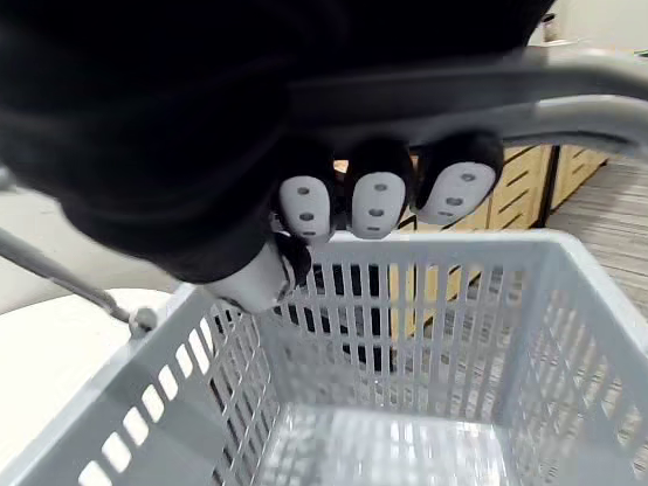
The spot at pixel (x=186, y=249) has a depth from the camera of 6 cm.
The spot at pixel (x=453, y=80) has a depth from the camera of 6 cm.
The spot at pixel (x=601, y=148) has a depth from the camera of 7 cm.
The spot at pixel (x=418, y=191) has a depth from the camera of 9 cm.
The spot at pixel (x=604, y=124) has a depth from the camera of 7 cm.
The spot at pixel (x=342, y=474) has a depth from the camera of 30 cm.
